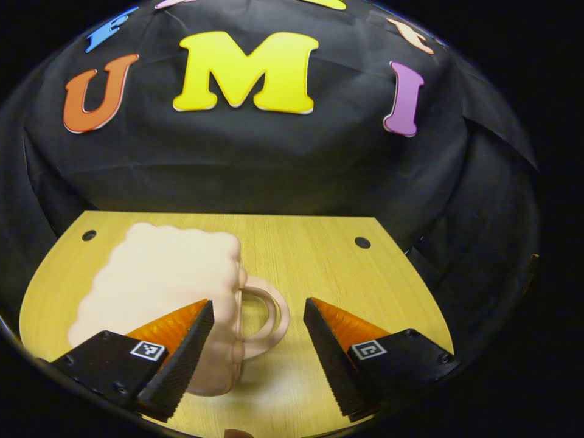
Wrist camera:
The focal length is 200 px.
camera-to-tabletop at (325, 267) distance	469 mm
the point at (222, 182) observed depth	513 mm
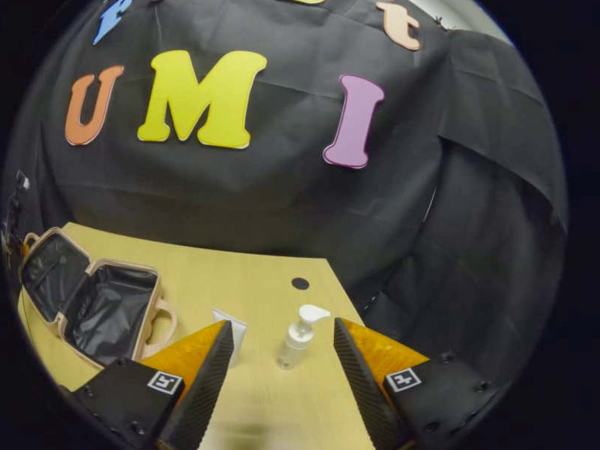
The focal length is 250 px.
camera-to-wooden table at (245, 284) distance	611 mm
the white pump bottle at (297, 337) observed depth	336 mm
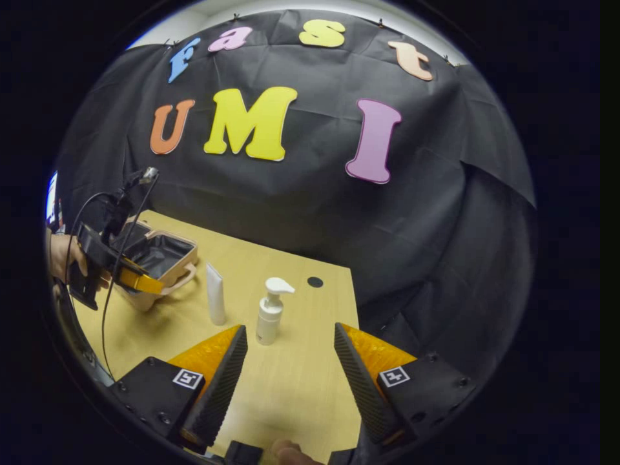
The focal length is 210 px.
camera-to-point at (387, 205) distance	662 mm
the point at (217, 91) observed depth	528 mm
